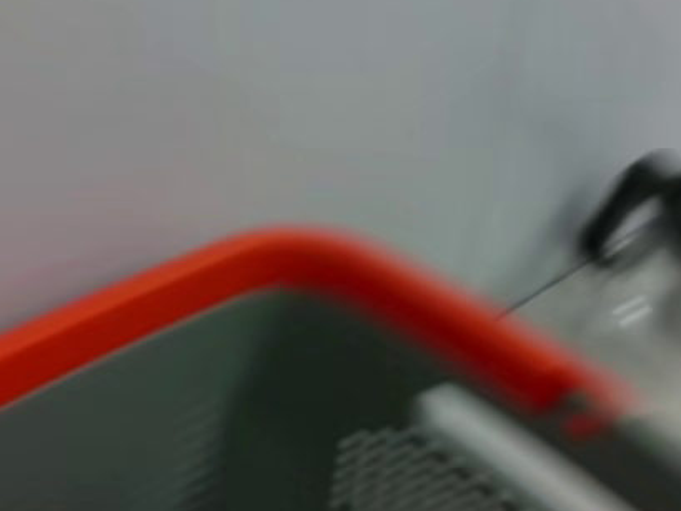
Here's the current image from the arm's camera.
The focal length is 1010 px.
The real-world distance between the spot at pixel x=675, y=122 and the spot at pixel x=114, y=170 is approximately 42.2 cm.
Of the spot at pixel x=7, y=505 and the spot at pixel x=633, y=265, the more remote from the camera is the spot at pixel x=633, y=265.
Of the spot at pixel x=482, y=138 and the spot at pixel x=119, y=252, the shallower in depth is the spot at pixel x=119, y=252.
When the spot at pixel x=675, y=122 and the spot at pixel x=180, y=17 are compared by camera distance, the farther is the spot at pixel x=675, y=122.
The photo places the spot at pixel x=114, y=170 at a depth of 34.1 cm.
As the crow flies, the spot at pixel x=482, y=138 to the spot at pixel x=7, y=505 is 27.5 cm.
